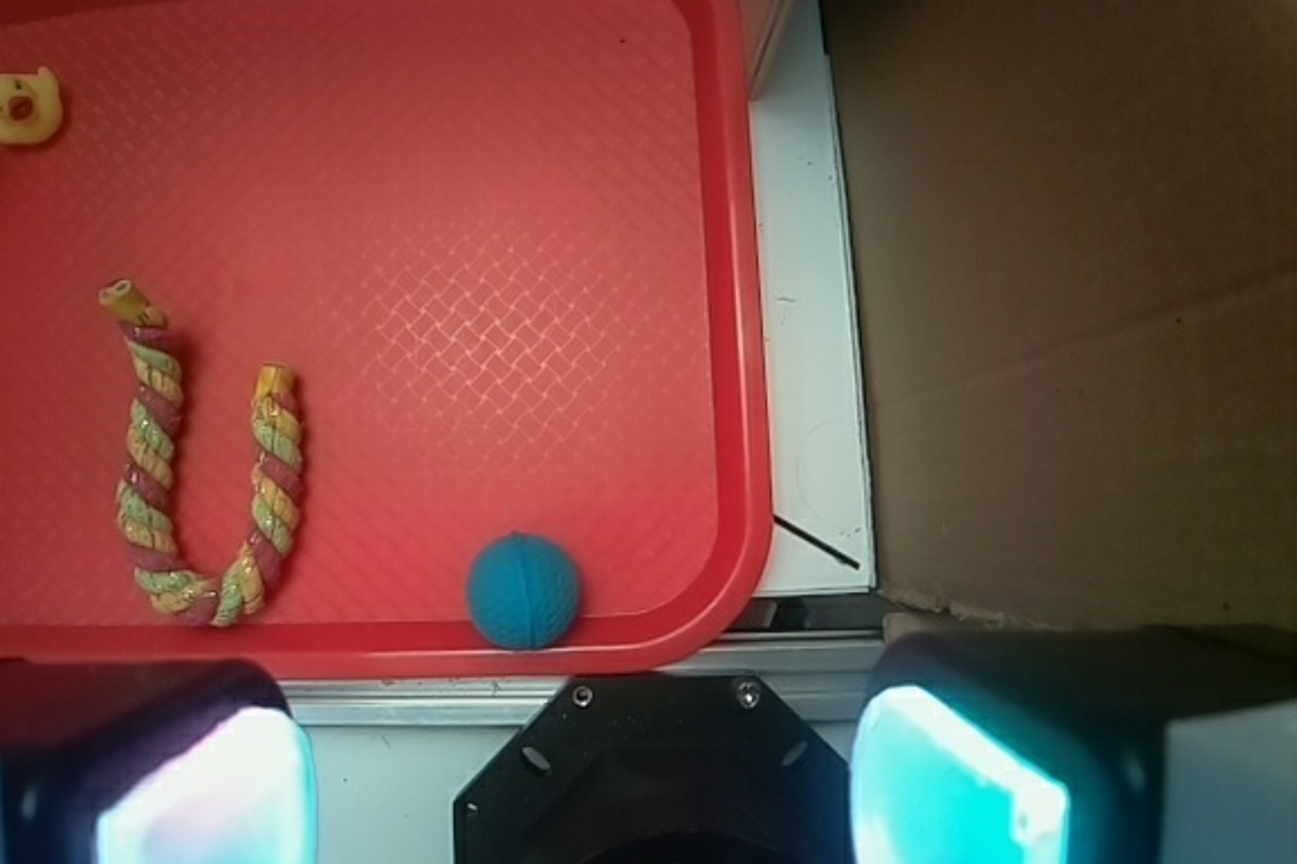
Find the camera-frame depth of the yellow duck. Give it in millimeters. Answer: Depth: 305 millimeters.
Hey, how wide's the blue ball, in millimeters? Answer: My estimate is 41 millimeters.
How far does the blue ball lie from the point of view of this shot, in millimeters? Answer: About 265 millimeters from the camera.
